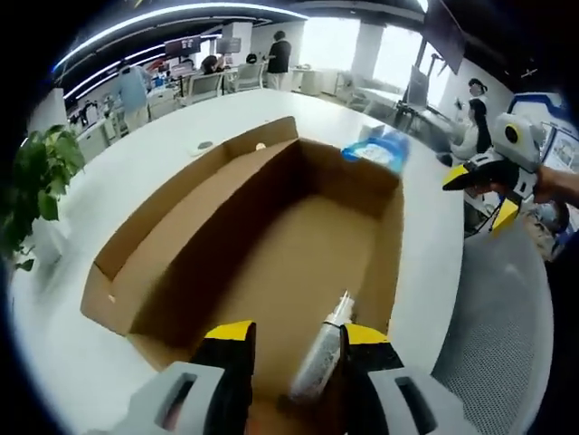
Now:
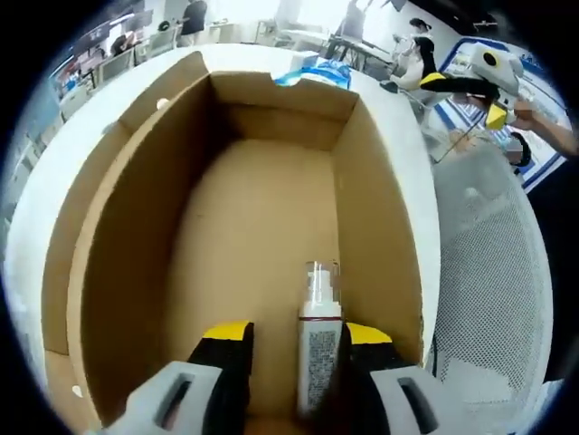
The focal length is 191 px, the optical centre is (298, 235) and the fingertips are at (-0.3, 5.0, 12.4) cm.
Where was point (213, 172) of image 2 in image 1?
[287, 216]
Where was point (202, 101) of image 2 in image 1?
[290, 157]
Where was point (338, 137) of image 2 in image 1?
[385, 208]
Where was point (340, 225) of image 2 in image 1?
[366, 278]
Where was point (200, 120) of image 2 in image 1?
[287, 171]
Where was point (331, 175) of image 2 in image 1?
[373, 238]
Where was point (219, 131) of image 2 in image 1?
[298, 183]
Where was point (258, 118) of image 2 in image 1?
[329, 179]
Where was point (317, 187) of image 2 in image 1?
[362, 244]
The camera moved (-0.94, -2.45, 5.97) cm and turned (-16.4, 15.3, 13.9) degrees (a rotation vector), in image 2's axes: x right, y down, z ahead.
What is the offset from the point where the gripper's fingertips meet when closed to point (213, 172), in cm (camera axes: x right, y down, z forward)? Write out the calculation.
Match in image 1: (287, 216)
Lens distortion: too large to triangulate
Depth by eye: about 17.7 cm
Right of the camera: about -8.8 cm
Down from the camera: about -6.5 cm
Offset = (right, down, depth) - fingertips = (-8.8, -6.5, 17.7) - (-0.3, 5.0, 12.4) = (-8.5, -11.5, 5.3) cm
If I closed now, would that point be between the fingertips? no
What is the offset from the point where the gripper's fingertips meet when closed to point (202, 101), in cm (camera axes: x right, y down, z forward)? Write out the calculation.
Match in image 1: (290, 157)
Lens distortion: too large to triangulate
Depth by eye: about 13.3 cm
Right of the camera: about -9.3 cm
Down from the camera: about -12.9 cm
Offset = (right, down, depth) - fingertips = (-9.3, -12.9, 13.3) - (-0.3, 5.0, 12.4) = (-9.0, -17.9, 0.9) cm
If I closed now, would that point be between the fingertips? no
